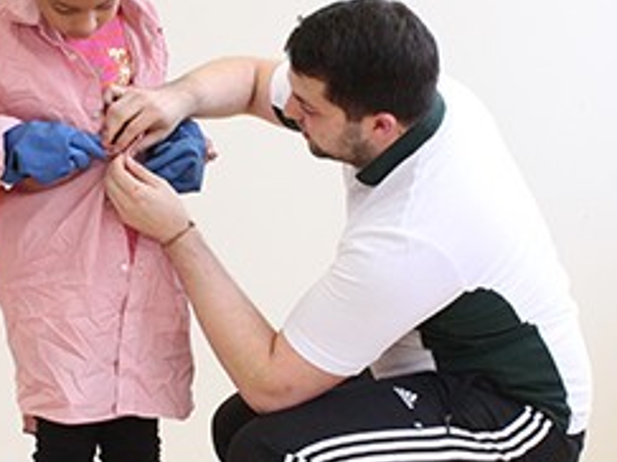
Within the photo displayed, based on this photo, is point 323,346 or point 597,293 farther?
point 597,293

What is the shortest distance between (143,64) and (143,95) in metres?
0.12

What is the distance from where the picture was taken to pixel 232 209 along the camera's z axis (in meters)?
3.96

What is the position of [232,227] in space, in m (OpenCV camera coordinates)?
(-0.17, -0.01, 3.97)

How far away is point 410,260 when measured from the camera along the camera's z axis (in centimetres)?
216

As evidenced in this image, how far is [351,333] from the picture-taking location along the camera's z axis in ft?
7.19

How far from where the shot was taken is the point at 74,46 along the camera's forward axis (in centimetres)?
229

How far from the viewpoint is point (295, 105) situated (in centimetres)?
226

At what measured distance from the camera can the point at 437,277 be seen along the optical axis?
2181mm

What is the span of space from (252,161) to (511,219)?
5.77 ft

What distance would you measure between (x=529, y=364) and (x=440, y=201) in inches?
10.1

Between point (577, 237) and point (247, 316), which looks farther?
point (577, 237)

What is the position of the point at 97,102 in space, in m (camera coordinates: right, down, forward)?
(-0.28, -0.17, 2.29)

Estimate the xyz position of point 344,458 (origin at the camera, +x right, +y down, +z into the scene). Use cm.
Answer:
(4, 29, 222)

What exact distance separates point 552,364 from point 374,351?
248mm

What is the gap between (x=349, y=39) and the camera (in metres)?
2.15

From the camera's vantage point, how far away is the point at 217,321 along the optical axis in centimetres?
224

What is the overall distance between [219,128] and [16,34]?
1688 mm

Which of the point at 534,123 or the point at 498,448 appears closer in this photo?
the point at 498,448

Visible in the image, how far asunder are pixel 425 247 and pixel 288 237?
1.82 metres

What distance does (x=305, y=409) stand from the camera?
2267mm
